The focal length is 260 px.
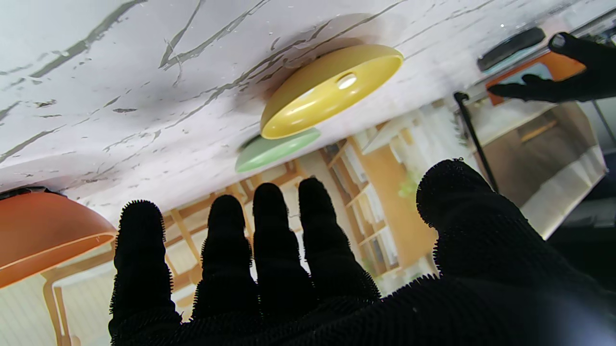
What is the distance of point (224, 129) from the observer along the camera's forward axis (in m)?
0.188

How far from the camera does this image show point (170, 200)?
1.151 ft

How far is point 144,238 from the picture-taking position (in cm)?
10.5

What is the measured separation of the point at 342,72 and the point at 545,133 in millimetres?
2305

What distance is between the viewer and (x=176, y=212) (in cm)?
53.5

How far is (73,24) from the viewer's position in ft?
0.216

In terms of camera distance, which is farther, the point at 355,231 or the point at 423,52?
the point at 355,231

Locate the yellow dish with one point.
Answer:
[327, 89]

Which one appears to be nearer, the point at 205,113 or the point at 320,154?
the point at 205,113

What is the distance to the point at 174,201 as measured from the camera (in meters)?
0.384

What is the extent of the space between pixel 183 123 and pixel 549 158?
2.352m

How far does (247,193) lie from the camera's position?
0.586 meters

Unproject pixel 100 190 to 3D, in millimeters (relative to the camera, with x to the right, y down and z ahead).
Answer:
(-146, 12, 192)

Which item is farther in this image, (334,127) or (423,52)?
(334,127)

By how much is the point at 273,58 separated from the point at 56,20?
0.080m

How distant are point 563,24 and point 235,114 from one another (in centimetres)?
53.8

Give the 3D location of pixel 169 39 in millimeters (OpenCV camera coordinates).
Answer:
(-42, -44, 85)

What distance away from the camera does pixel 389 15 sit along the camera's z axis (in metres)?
0.134
